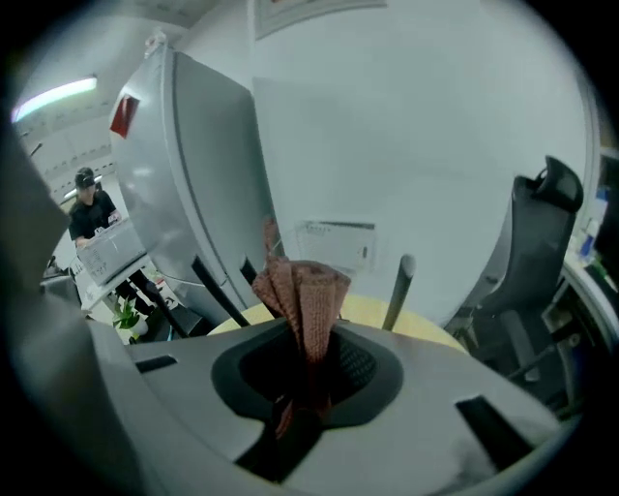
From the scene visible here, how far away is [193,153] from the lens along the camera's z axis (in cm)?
32.5

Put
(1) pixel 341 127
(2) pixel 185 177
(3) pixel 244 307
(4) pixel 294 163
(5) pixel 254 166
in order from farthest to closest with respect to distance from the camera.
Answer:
(5) pixel 254 166 > (3) pixel 244 307 > (4) pixel 294 163 > (1) pixel 341 127 > (2) pixel 185 177

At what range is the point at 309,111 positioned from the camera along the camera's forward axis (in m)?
0.360

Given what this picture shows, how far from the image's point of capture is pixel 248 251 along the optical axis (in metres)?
0.635

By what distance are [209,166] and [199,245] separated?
26.5cm

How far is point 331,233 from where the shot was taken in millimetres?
537

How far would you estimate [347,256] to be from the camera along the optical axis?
0.545m

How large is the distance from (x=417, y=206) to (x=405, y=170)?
120mm

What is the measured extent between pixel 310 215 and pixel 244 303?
47.0 cm

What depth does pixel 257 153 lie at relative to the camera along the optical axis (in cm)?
68.6

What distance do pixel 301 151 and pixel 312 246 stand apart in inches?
14.31

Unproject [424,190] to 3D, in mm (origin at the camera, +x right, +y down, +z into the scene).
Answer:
(342, -163, 358)

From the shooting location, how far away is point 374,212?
17.87 inches

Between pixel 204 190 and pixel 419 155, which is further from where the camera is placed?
pixel 204 190

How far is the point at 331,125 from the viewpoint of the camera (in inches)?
14.36

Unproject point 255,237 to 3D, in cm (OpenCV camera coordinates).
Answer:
(-27.3, -3.4, 70.2)

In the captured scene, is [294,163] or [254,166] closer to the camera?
[294,163]
